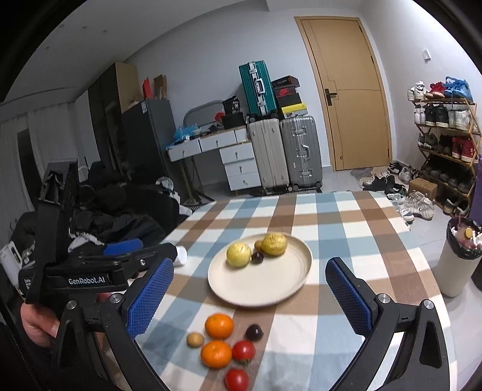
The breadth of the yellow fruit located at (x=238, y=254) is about 48 mm.
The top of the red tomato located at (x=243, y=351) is 28 mm above the table.
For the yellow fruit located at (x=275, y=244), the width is 50 mm.
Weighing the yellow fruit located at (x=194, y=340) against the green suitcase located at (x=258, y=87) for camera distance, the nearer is the yellow fruit.
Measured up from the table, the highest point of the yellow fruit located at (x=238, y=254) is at 52 mm.
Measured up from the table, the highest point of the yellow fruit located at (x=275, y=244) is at 48 mm.
